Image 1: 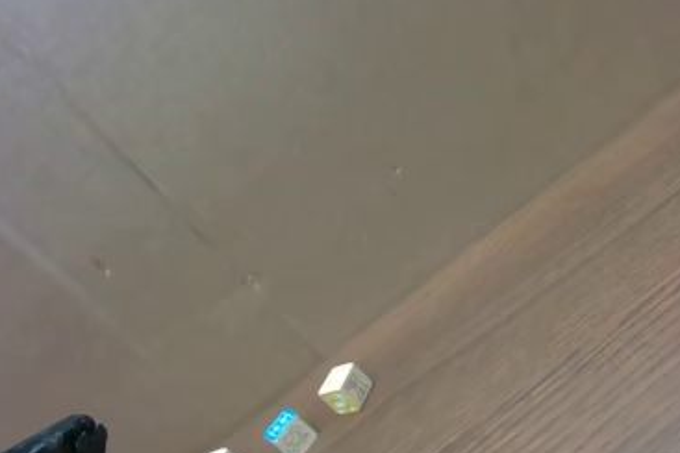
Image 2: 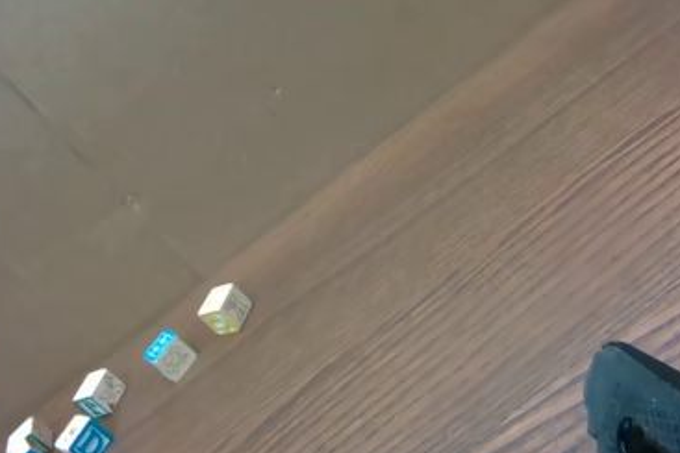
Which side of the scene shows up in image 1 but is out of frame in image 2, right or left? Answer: left
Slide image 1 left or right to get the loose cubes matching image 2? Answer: left
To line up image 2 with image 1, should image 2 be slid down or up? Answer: down
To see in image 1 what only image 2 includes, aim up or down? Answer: down
